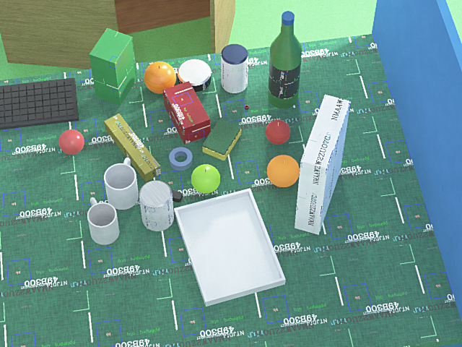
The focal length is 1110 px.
- the sponge @ x=221, y=139 real-world length: 0.10 m
- the sponge @ x=221, y=139 to the can @ x=234, y=68 dist: 0.18 m
- the can @ x=234, y=68 aperture needed: 0.06 m
- the sponge @ x=221, y=139 grasp width: 0.06 m
